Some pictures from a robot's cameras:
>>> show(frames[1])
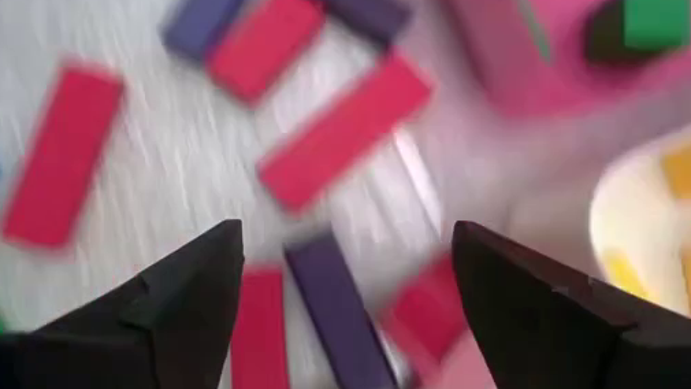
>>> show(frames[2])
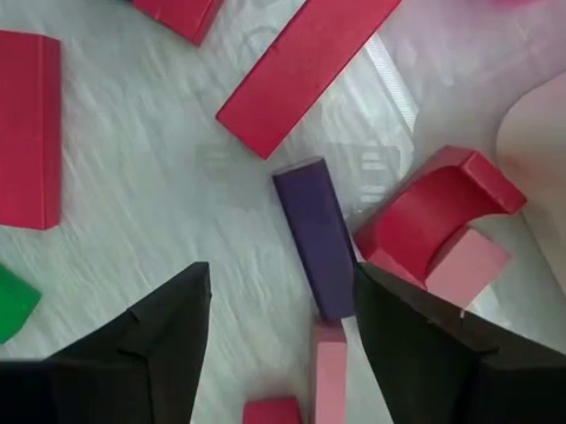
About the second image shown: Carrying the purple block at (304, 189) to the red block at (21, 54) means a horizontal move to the left in the frame.
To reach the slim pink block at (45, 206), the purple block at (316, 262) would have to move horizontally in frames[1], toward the left.
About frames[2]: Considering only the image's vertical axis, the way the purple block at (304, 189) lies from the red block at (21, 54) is down.
